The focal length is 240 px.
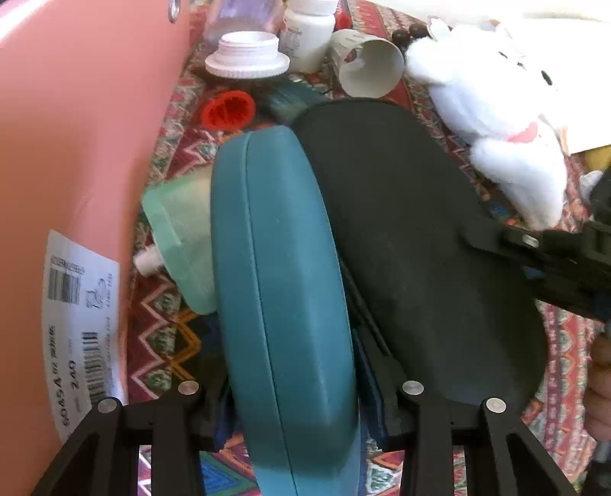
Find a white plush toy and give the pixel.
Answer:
[493, 115]

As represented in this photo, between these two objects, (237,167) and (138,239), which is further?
(138,239)

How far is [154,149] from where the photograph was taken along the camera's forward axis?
0.414ft

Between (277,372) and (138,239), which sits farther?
(138,239)

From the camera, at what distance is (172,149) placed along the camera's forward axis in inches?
5.46

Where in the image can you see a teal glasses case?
(283, 290)

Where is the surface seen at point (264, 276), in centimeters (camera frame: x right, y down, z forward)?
(-1.2, 0.5, 6.7)

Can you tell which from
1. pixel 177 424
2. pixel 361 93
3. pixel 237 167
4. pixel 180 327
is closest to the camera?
pixel 177 424

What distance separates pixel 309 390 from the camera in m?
0.06

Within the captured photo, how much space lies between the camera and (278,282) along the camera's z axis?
0.07 m

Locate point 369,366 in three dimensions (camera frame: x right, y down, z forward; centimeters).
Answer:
(2.4, 3.9, 8.0)

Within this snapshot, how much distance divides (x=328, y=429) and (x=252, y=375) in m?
0.03

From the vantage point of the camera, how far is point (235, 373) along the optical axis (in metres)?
0.06

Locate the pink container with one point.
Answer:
[76,134]

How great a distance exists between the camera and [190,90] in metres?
0.15

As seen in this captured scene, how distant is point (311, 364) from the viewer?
64 mm

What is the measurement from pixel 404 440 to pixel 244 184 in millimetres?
95

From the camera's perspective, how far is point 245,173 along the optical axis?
0.07m

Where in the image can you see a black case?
[420, 244]

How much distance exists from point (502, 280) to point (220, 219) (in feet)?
0.56
